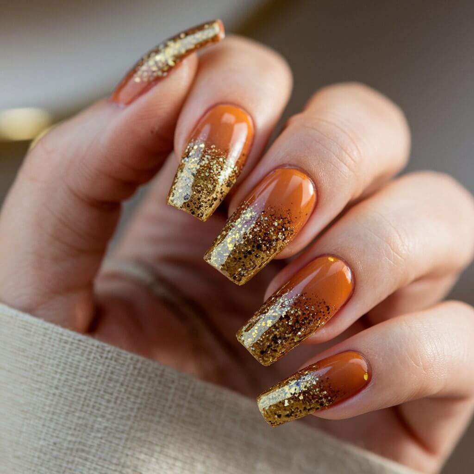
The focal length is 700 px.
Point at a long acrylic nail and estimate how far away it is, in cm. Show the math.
Pixel: (297, 309)
Edges: (249, 351), (346, 265)
Apparent size = √((346 - 249)² + (351 - 265)²) = 130 px
Actual size ≈ 2.5 cm
Distance = focal length · actual size / apparent size = 700 · 2.5 / 130 = 13.5 cm
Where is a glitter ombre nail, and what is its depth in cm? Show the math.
Pixel: (263, 224)
Edges: (221, 272), (305, 175)
Apparent size = √((305 - 221)² + (272 - 175)²) = 128 px
Actual size ≈ 2.5 cm
Distance = focal length · actual size / apparent size = 700 · 2.5 / 128 = 13.7 cm
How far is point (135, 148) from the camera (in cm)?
15.0
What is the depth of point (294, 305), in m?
0.135
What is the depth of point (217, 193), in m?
0.135
